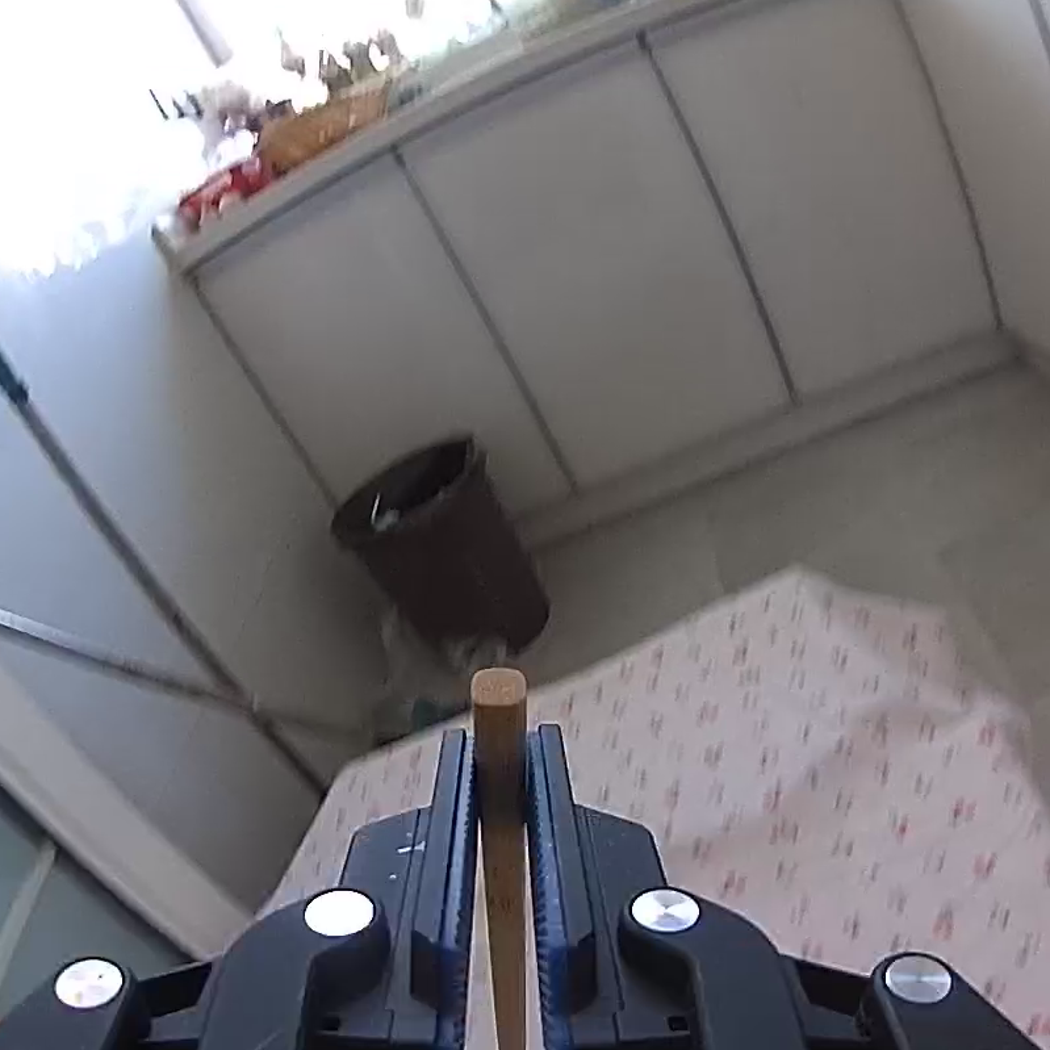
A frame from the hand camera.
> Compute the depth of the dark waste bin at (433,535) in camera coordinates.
111.3 centimeters
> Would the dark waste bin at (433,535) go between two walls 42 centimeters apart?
yep
